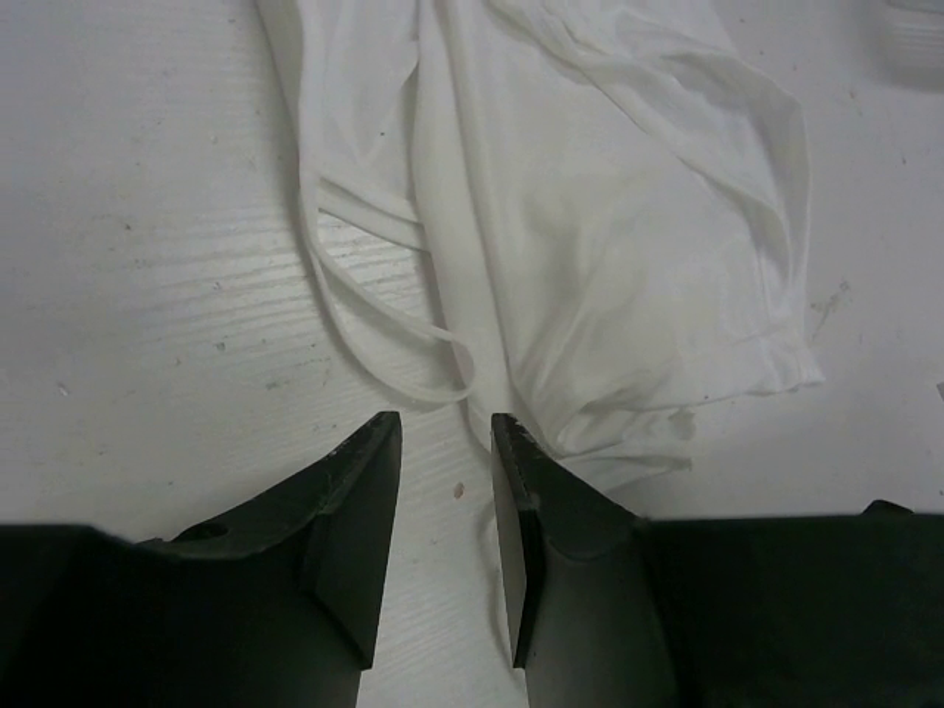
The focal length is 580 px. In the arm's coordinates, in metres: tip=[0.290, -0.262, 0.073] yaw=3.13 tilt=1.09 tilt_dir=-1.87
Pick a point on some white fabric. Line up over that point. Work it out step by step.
White fabric: pixel (601, 173)
Spot straight below the gripper: (365, 430)
Error right in the image: about 0.108 m
Error up in the image: about 0.118 m
Image right, in the arm's axes = (cos(yaw), sin(yaw)) = (cos(3.13), sin(3.13)) = (-1.000, 0.012)
Image up, in the arm's axes = (-sin(yaw), cos(yaw)) = (-0.012, -1.000)
Move = error right * image right + error up * image up = 0.108 * (-1.000, 0.012) + 0.118 * (-0.012, -1.000) = (-0.109, -0.117) m
Goal = tip + move = (0.290, -0.262) + (-0.109, -0.117) = (0.181, -0.379) m
Length of the move = sqrt((-0.109)^2 + (-0.117)^2) = 0.160 m
Lined up before the move (within 0.02 m)? 0.160 >= 0.02, so no
